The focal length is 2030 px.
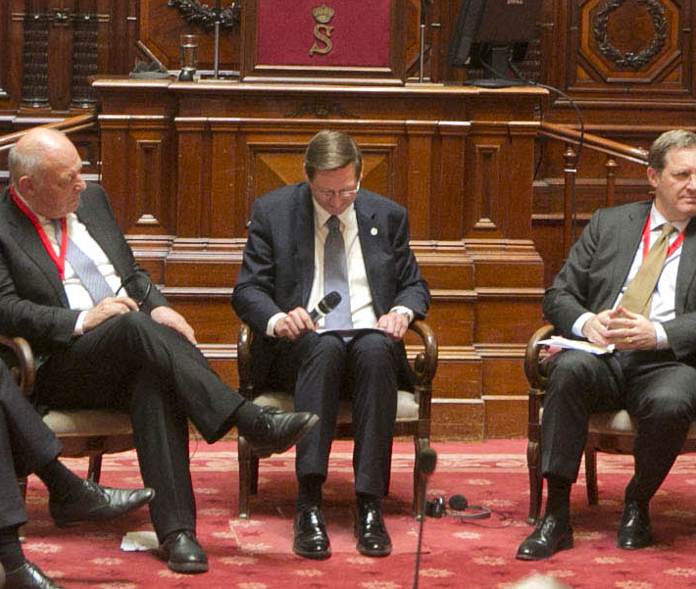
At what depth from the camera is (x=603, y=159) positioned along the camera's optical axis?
8.63m

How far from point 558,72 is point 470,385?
2.20m

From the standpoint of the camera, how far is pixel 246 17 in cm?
743

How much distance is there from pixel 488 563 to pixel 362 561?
34 cm

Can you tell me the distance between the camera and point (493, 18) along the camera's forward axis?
23.7 feet

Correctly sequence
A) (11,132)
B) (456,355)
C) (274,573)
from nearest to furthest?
(274,573), (456,355), (11,132)

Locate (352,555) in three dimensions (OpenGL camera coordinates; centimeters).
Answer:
(1, -72, -555)

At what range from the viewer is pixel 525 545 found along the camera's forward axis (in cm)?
553

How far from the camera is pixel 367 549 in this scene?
5507mm

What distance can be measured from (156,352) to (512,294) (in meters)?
1.88

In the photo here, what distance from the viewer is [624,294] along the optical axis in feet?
19.6

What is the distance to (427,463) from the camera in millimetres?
3874

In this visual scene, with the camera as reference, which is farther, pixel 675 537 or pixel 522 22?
pixel 522 22

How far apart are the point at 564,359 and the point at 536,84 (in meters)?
2.24

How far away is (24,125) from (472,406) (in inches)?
97.6

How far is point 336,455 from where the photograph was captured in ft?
22.7

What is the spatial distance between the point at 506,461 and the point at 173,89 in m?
1.69

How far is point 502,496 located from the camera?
6.26 metres

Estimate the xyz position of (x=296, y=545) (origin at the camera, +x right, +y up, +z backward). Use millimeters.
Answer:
(-140, -684, -5518)

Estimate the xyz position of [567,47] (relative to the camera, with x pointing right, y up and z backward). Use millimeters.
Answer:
(925, 1041, -8636)

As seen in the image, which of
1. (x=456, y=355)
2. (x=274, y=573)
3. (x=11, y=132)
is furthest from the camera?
(x=11, y=132)

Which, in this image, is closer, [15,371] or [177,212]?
[15,371]
